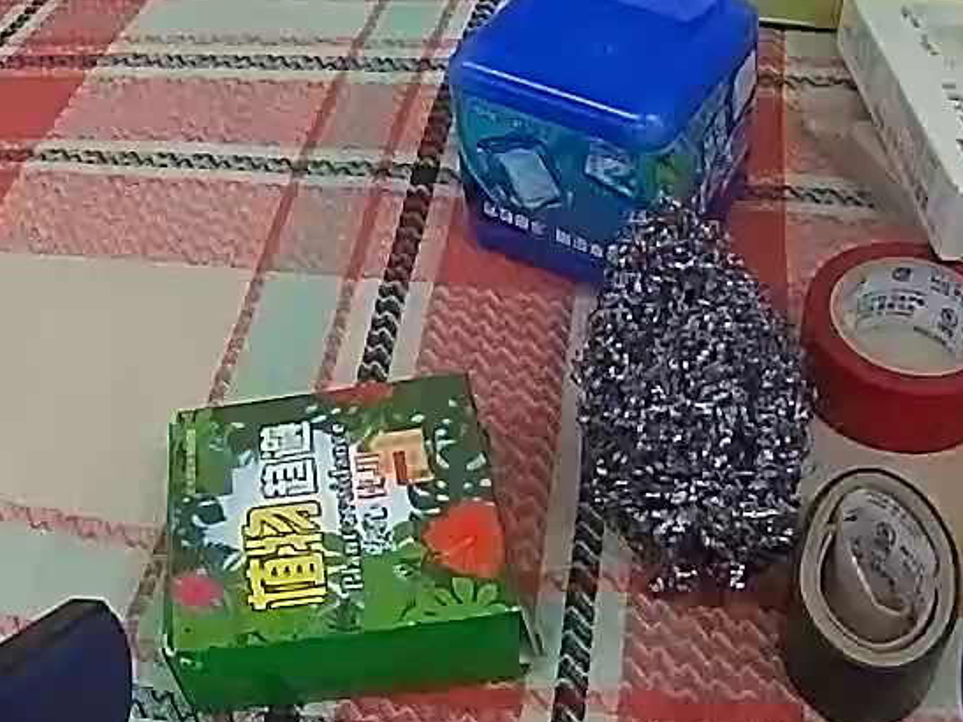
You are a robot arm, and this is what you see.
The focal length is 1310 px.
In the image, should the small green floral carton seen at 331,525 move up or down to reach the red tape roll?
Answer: up
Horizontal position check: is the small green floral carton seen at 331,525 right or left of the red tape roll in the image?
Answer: left
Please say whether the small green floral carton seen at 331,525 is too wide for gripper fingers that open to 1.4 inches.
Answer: yes
